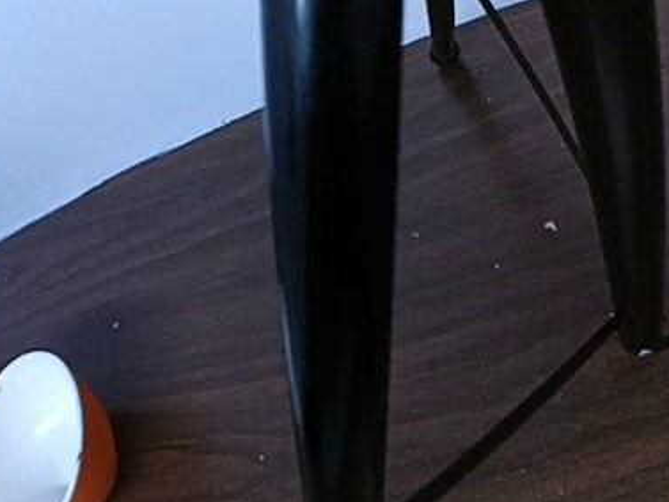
Along the camera's viewing axis, the spot at (105,364) is 37.5 cm out.
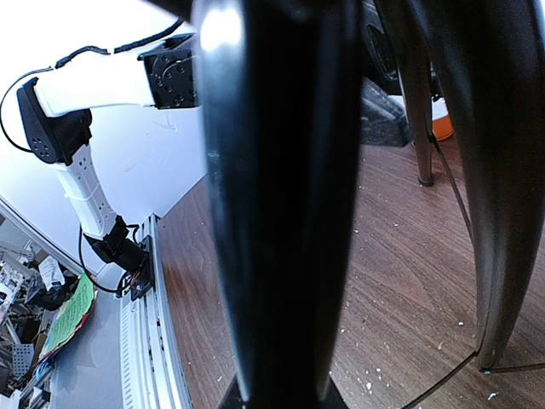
Along the camera's viewing axis, the spot at (171,365) is 34.2 cm out.
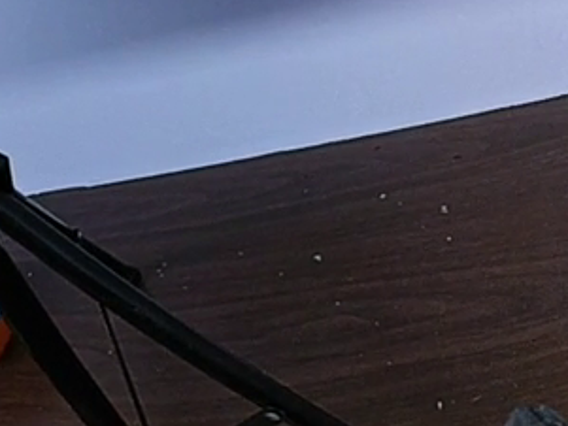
Along the camera's viewing axis, the spot at (555,261) is 45.2 cm out.
